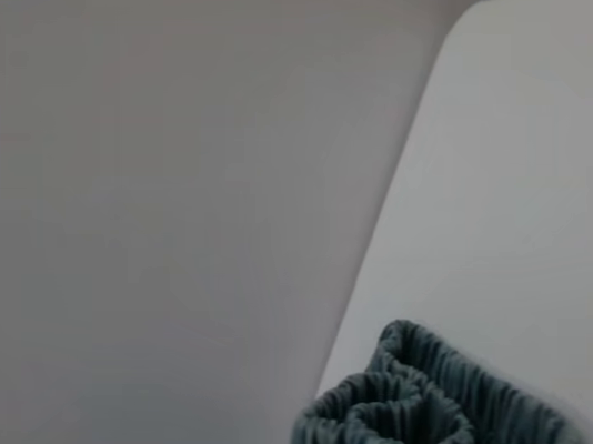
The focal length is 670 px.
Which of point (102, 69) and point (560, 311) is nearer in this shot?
point (560, 311)

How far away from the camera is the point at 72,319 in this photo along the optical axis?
350 millimetres

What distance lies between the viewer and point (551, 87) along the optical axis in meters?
0.273

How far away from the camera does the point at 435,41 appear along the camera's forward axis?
384mm

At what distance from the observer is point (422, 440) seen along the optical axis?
0.854 feet

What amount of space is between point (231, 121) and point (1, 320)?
0.500ft

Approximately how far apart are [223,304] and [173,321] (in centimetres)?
2.9

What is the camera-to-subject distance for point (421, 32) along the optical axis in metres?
0.383

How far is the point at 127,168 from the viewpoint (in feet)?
1.134

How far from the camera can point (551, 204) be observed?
0.252 m

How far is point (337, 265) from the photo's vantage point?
1.313 ft

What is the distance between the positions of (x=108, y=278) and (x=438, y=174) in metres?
0.178

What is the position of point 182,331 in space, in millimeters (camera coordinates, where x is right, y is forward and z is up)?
(-63, 374, -61)

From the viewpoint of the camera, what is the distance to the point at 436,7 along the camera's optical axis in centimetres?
37.8

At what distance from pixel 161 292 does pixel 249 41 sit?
0.464 feet

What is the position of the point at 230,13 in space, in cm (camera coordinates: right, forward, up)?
(-3.4, 34.9, 10.7)

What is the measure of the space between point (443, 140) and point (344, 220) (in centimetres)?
8.1

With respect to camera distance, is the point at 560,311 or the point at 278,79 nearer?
the point at 560,311

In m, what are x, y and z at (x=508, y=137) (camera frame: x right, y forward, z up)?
(0.092, 0.292, 0.037)

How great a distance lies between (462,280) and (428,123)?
0.353 ft

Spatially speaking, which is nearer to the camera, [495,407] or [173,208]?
[495,407]
